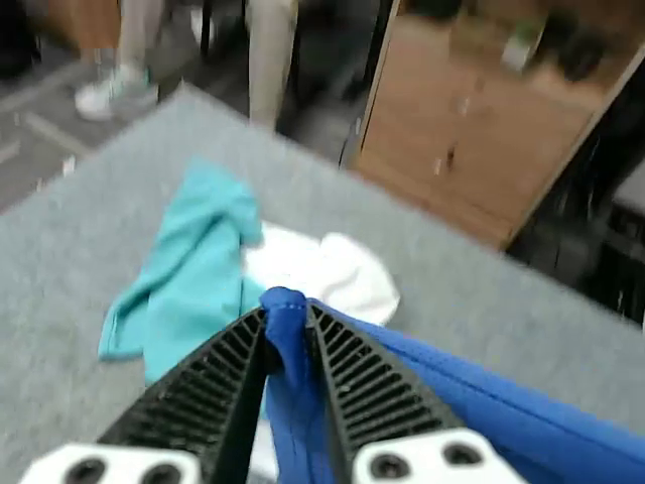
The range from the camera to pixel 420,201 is 1252 millimeters.
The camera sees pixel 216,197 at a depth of 560 millimeters.
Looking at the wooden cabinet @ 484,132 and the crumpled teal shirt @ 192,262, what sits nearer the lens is the crumpled teal shirt.
